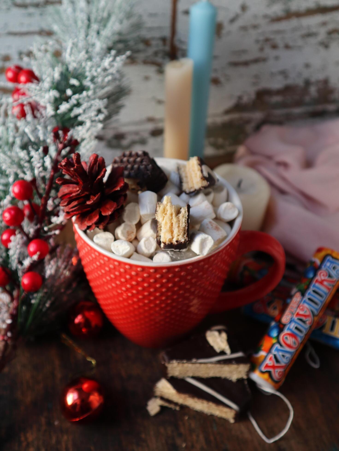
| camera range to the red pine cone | 340 millimetres |
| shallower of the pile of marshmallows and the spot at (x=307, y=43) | the pile of marshmallows |
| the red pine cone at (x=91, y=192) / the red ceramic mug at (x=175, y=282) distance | 67 millimetres |
